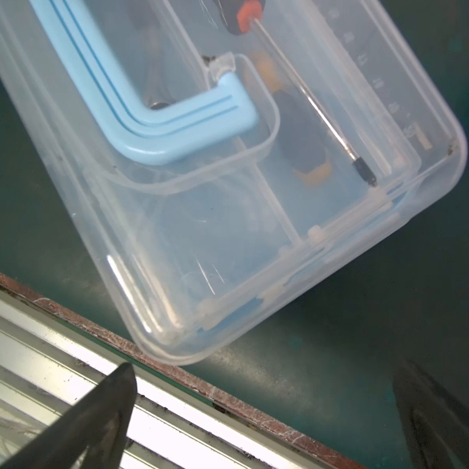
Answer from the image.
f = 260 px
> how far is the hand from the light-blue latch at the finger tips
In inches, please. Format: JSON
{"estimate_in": 3.9}
